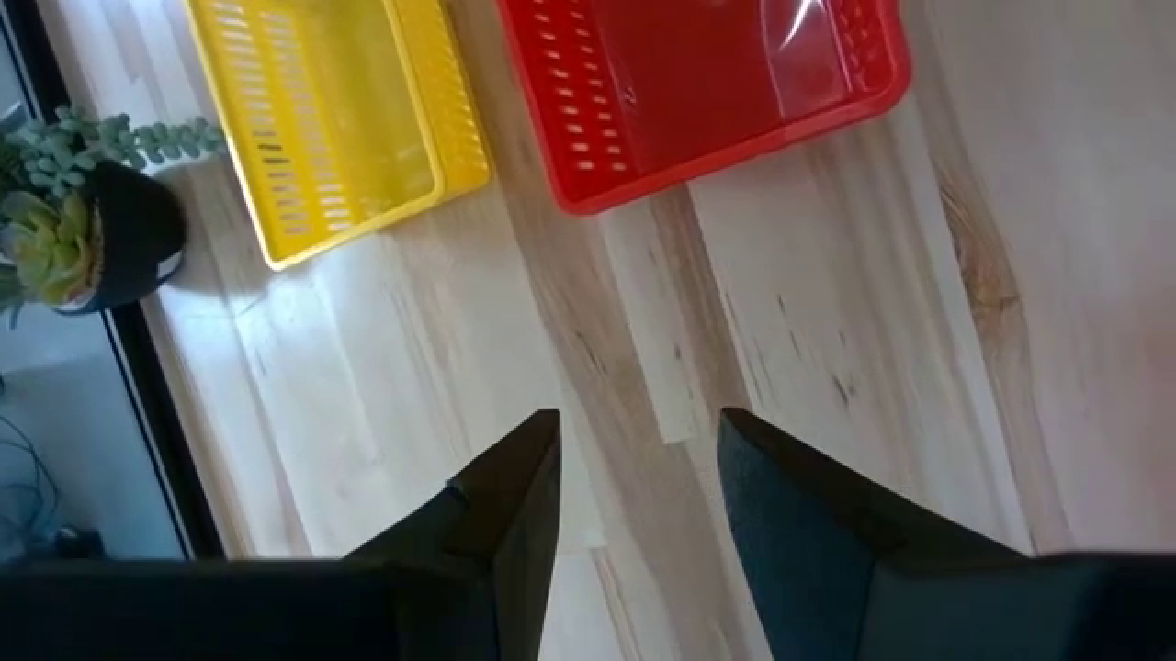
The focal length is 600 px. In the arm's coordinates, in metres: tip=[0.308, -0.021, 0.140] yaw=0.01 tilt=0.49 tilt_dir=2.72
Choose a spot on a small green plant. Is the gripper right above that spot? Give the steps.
Small green plant: pixel (46, 272)
Where the gripper would land: (781, 330)
Offset right in the picture ≈ -0.383 m
Offset up in the picture ≈ 0.024 m
Picture right, in the arm's axes = (cos(yaw), sin(yaw)) = (cos(0.01), sin(0.01)) = (1.000, 0.010)
Picture up, in the arm's axes = (-sin(yaw), cos(yaw)) = (-0.010, 1.000)
Move = offset right · picture right + offset up · picture up = -0.383 · (1.000, 0.010) + 0.024 · (-0.010, 1.000) = (-0.383, 0.020) m
Target = tip + move = (0.308, -0.021) + (-0.383, 0.020) = (-0.075, -0.001) m
Length of the move = √((-0.383)² + 0.020²) = 0.384 m
Lined up (within 0.02 m)? 0.384 ≥ 0.02, so no
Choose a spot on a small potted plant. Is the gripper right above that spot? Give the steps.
Small potted plant: pixel (92, 219)
Where the gripper would land: (781, 330)
Offset right in the picture ≈ -0.373 m
Offset up in the picture ≈ 0.054 m
Picture right, in the arm's axes = (cos(yaw), sin(yaw)) = (cos(0.01), sin(0.01)) = (1.000, 0.010)
Picture up, in the arm's axes = (-sin(yaw), cos(yaw)) = (-0.010, 1.000)
Move = offset right · picture right + offset up · picture up = -0.373 · (1.000, 0.010) + 0.054 · (-0.010, 1.000) = (-0.374, 0.050) m
Target = tip + move = (0.308, -0.021) + (-0.374, 0.050) = (-0.066, 0.029) m
Length of the move = √((-0.374)² + 0.050²) = 0.377 m
Lined up (within 0.02 m)? 0.377 ≥ 0.02, so no
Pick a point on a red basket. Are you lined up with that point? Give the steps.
Red basket: pixel (675, 85)
Where the gripper would land: (781, 330)
Offset right in the picture ≈ -0.045 m
Offset up in the picture ≈ 0.101 m
Picture right, in the arm's axes = (cos(yaw), sin(yaw)) = (cos(0.01), sin(0.01)) = (1.000, 0.010)
Picture up, in the arm's axes = (-sin(yaw), cos(yaw)) = (-0.010, 1.000)
Move = offset right · picture right + offset up · picture up = -0.045 · (1.000, 0.010) + 0.101 · (-0.010, 1.000) = (-0.046, 0.101) m
Target = tip + move = (0.308, -0.021) + (-0.046, 0.101) = (0.262, 0.080) m
Length of the move = √((-0.046)² + 0.101²) = 0.111 m
Lined up (within 0.02 m)? 0.111 ≥ 0.02, so no
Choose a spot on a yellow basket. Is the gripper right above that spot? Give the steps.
Yellow basket: pixel (337, 76)
Where the gripper would land: (781, 330)
Offset right in the picture ≈ -0.235 m
Offset up in the picture ≈ 0.128 m
Picture right, in the arm's axes = (cos(yaw), sin(yaw)) = (cos(0.01), sin(0.01)) = (1.000, 0.010)
Picture up, in the arm's axes = (-sin(yaw), cos(yaw)) = (-0.010, 1.000)
Move = offset right · picture right + offset up · picture up = -0.235 · (1.000, 0.010) + 0.128 · (-0.010, 1.000) = (-0.236, 0.126) m
Target = tip + move = (0.308, -0.021) + (-0.236, 0.126) = (0.072, 0.105) m
Length of the move = √((-0.236)² + 0.126²) = 0.268 m
Lined up (within 0.02 m)? 0.268 ≥ 0.02, so no
